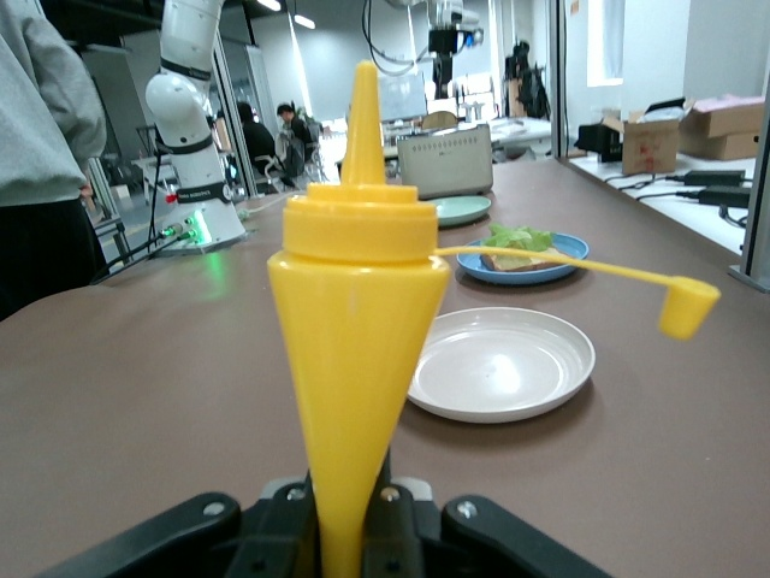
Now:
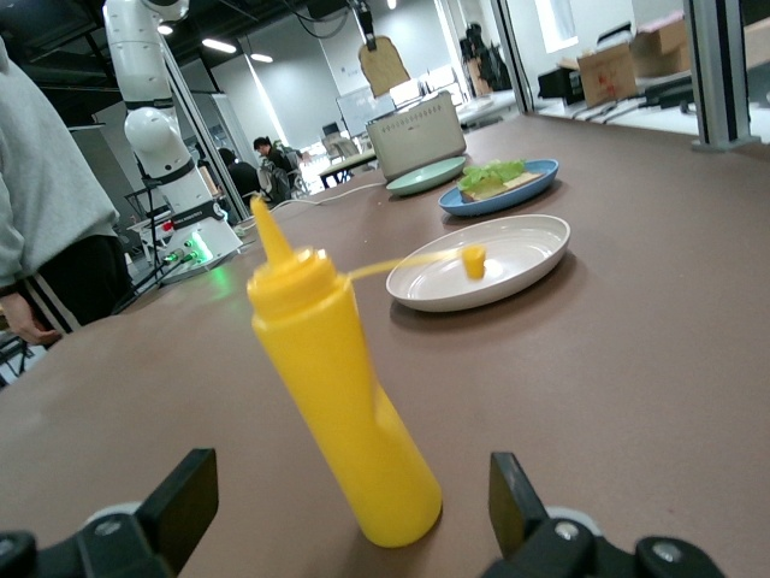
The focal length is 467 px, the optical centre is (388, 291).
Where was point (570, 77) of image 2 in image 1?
[611, 136]
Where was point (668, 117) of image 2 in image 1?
[705, 218]
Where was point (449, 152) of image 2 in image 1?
[475, 186]
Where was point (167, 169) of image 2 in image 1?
[182, 141]
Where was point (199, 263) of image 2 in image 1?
[195, 243]
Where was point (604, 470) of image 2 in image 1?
out of view
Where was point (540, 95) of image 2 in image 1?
[577, 145]
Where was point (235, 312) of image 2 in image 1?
[225, 324]
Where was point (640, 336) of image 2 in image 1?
[655, 535]
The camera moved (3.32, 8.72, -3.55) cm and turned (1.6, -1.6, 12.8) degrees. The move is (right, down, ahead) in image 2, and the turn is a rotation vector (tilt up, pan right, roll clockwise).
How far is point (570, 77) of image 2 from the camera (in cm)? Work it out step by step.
Same point in image 1: (611, 136)
Lens distortion: small
With the camera's turn undone = (611, 136) rotated by (-1.6, 1.6, -12.8) degrees = (586, 101)
Shift in y = 101 − 77 = 24 px
Pixels from centre = 101 − 291 = -190 px
Depth = (focal length × move down − pixels from centre × move ahead) ÷ shift = (467 × 8.72 − (-190) × (-3.55)) ÷ 24 = (4072.24 − 674.5) ÷ 24 = 3397.74 ÷ 24 = 141.6 cm
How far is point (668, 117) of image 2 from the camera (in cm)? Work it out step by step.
Same point in image 1: (705, 218)
Lens distortion: small
With the camera's turn undone = (705, 218) rotated by (-1.6, 1.6, -12.8) degrees = (699, 159)
Shift in y = 159 − 117 = 42 px
Pixels from centre = 159 − 291 = -132 px
Depth = (focal length × move down − pixels from centre × move ahead) ÷ shift = (467 × 8.72 − (-132) × (-3.55)) ÷ 42 = (4072.24 − 468.6) ÷ 42 = 3603.64 ÷ 42 = 85.8 cm
